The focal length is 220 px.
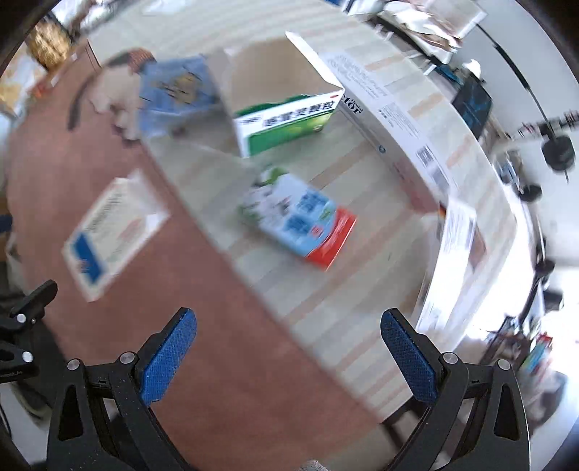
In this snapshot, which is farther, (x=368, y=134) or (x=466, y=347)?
(x=466, y=347)

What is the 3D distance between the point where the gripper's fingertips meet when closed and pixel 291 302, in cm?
8.7

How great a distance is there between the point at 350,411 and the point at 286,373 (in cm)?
11.3

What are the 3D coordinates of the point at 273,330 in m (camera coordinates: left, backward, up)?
(0.015, -0.213, -0.083)

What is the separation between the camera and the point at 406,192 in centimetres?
22.6

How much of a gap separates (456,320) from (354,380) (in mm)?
169

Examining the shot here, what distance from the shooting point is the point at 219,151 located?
0.680 feet

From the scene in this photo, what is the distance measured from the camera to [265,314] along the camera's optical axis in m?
0.212

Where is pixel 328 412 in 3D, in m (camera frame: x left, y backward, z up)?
(-0.051, -0.221, -0.207)

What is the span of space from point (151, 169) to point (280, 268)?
6.92 inches

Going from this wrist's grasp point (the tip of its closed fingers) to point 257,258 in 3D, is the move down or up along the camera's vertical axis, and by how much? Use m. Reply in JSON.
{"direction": "up", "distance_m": 0.025}

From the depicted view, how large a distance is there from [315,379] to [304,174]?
0.723 ft

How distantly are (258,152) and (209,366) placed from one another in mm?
230

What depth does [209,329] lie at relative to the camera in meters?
0.207

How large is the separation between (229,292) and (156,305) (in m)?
0.085

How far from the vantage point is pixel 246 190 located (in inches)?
8.25

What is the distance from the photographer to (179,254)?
204 millimetres

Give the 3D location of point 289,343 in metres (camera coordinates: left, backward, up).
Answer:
(-0.001, -0.214, -0.099)

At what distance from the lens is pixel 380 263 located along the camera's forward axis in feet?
0.731

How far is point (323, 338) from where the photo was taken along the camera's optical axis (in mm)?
216

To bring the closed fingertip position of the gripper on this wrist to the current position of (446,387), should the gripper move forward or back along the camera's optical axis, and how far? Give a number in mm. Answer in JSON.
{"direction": "back", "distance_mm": 81}

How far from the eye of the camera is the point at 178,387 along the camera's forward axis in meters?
0.203

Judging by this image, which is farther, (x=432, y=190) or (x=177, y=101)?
(x=432, y=190)

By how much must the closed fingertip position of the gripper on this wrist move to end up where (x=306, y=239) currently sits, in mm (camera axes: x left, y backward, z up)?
(-16, -73, 43)
